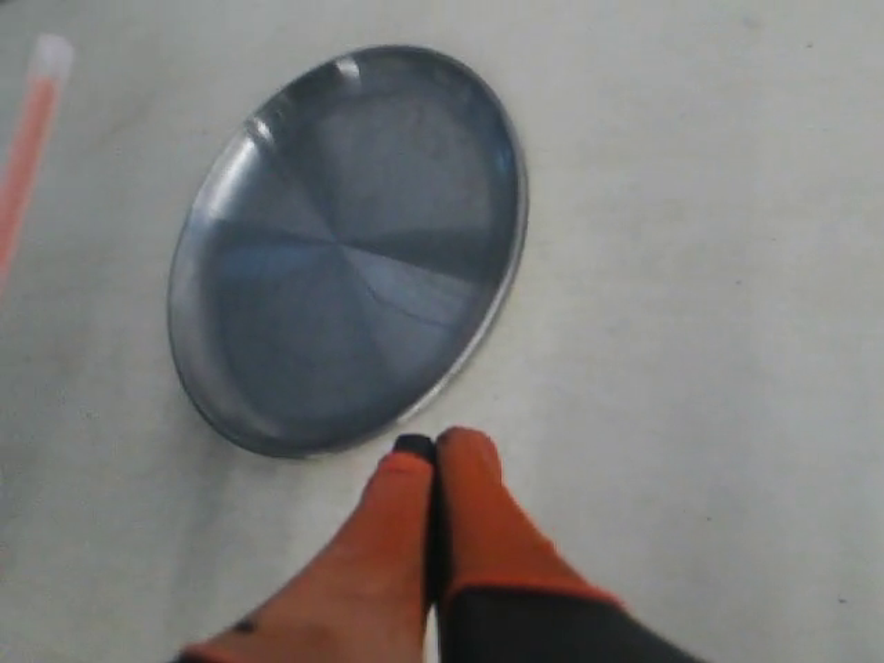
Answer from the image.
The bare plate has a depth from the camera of 17 inches.
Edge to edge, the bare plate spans 10 inches.
